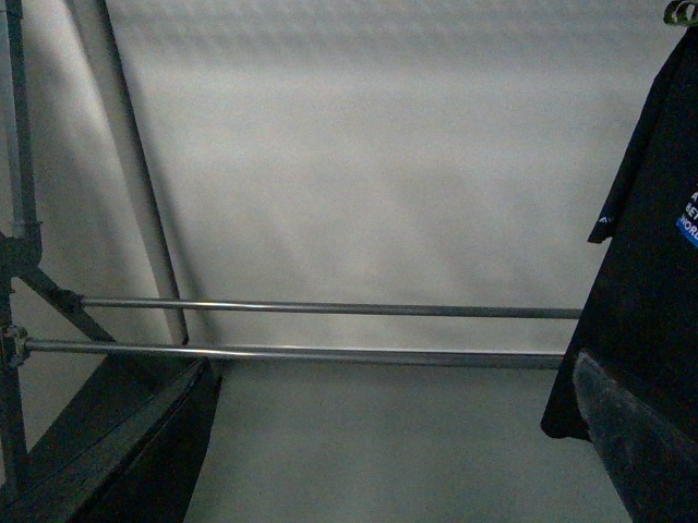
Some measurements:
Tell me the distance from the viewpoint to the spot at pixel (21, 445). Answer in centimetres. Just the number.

99.6

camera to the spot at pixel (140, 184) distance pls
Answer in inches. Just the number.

51.8

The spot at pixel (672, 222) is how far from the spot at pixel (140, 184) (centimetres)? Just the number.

131.4

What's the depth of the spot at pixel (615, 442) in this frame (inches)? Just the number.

3.3

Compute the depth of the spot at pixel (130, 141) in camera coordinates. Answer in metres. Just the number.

1.254

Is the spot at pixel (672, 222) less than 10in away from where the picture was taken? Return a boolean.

False

